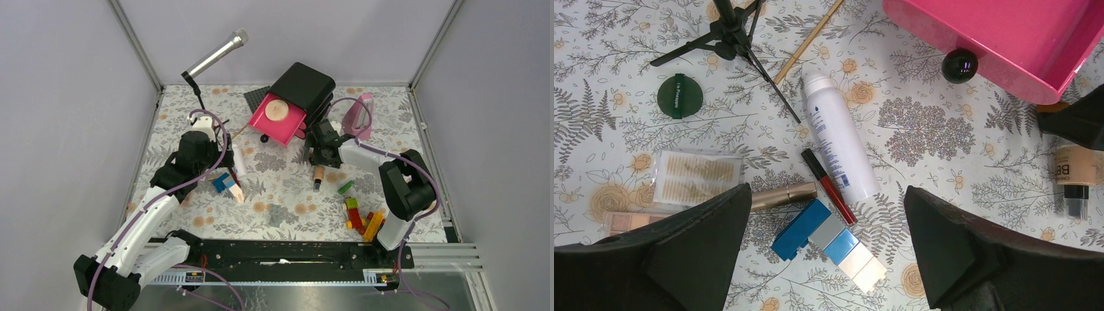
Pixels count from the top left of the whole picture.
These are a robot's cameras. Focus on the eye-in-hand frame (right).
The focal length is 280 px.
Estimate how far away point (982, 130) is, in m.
0.366
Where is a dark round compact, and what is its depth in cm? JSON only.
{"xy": [679, 96], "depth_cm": 32.1}
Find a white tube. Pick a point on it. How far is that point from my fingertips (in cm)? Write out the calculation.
Where the fingertips would meet: pixel (826, 193), depth ≈ 14.9 cm
White tube: pixel (839, 152), depth ≈ 30.2 cm
Ahead = object depth − fingertip depth = 30.2 − 14.9 = 15.3 cm
Right of the fingertips ≈ 1.2 cm
Down from the fingertips ≈ -2.5 cm
Distance = √(ahead² + right² + down²) = √(15.3² + 1.2² + (-2.5)²) = 15.5 cm
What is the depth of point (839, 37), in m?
0.363
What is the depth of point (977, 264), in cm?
7.9
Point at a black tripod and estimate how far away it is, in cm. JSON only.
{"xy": [729, 39], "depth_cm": 28.1}
